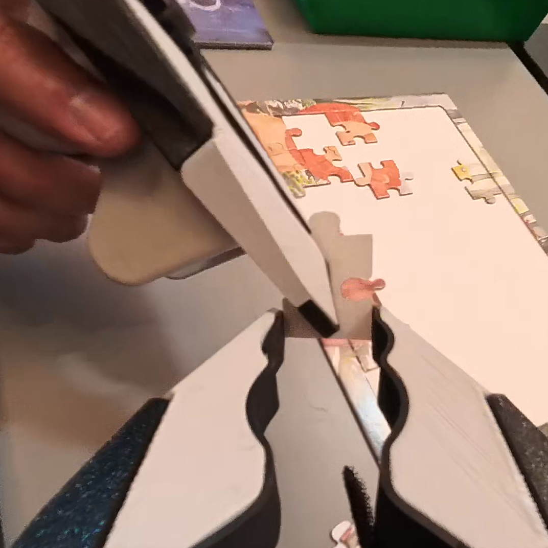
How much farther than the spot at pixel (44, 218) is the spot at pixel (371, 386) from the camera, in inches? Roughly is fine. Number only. 2
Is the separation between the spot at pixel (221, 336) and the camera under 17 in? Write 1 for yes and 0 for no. 1
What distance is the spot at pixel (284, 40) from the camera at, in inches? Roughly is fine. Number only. 16
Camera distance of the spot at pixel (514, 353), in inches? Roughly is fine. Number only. 10
